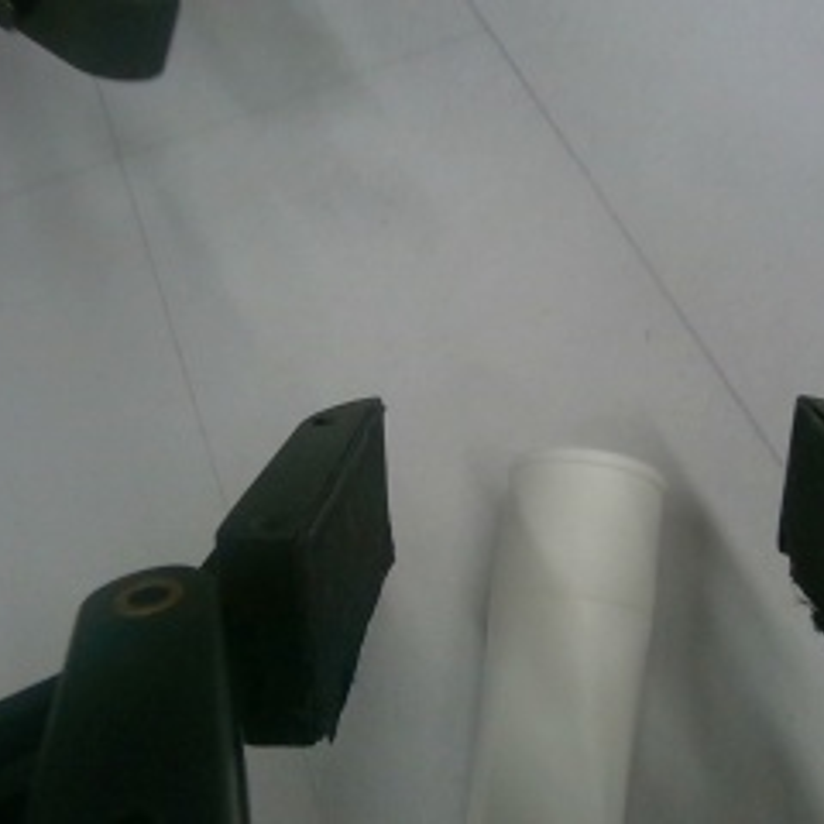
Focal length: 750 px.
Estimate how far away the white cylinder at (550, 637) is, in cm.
11.4
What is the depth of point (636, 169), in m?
0.163
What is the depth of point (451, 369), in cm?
14.2
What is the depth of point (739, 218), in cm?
15.6
